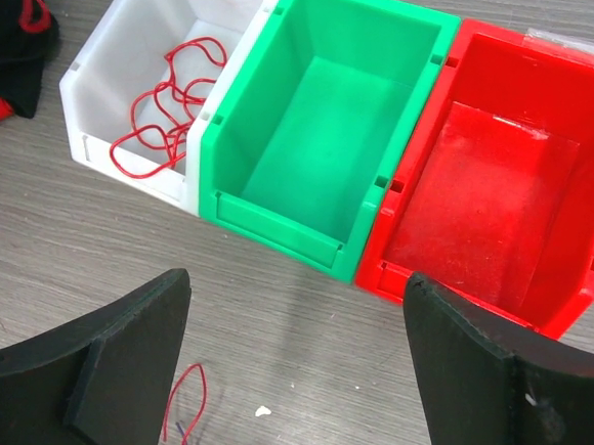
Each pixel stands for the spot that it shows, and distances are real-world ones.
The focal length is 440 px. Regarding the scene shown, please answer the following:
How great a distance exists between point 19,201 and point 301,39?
27.8 centimetres

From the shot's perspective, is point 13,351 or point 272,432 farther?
point 272,432

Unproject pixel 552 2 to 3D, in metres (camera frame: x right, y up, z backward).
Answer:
(0.211, 0.182, -0.362)

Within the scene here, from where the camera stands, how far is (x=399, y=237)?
0.32 metres

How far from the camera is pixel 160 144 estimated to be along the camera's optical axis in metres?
0.38

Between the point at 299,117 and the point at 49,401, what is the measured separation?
0.32 metres

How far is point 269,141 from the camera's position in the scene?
0.36m

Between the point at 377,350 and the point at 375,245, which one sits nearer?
the point at 375,245

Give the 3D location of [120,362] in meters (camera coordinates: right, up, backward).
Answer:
(-0.038, -0.030, -0.095)

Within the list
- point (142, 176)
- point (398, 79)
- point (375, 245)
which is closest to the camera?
point (375, 245)

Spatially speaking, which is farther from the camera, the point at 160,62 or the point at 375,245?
the point at 160,62

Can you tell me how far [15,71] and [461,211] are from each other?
399 millimetres

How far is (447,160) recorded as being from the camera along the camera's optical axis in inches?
13.20

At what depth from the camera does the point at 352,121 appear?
35.7cm

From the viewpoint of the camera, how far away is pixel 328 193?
34.3 cm

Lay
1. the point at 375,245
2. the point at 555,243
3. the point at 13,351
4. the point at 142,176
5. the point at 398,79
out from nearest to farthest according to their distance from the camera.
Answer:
the point at 13,351, the point at 375,245, the point at 555,243, the point at 142,176, the point at 398,79

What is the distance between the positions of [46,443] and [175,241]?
29.1cm

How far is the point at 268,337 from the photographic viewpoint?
32.1cm

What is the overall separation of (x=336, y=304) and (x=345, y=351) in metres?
0.03

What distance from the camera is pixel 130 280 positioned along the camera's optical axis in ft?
1.15

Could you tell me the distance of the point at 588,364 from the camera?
70 mm

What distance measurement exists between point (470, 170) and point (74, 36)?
0.39m

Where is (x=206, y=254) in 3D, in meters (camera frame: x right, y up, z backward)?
(-0.071, -0.025, -0.346)
